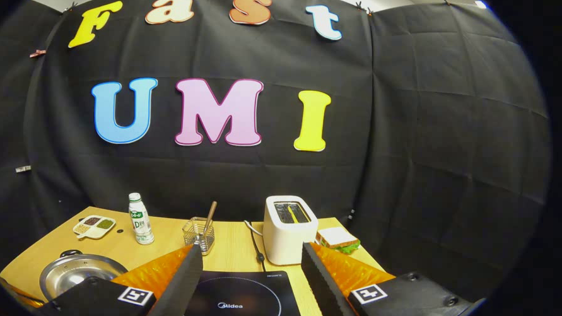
**Question:** Depth reading at pixel (242, 212)?
**Answer:** I'd estimate 934 mm.

**Question:** Which is at a greater distance from the camera, pixel (170, 98) or pixel (312, 140)?
**Answer:** Pixel (312, 140), I'd say.

**Question:** Tell me the distance from the camera to pixel (98, 164).
**Answer:** Its depth is about 656 mm.

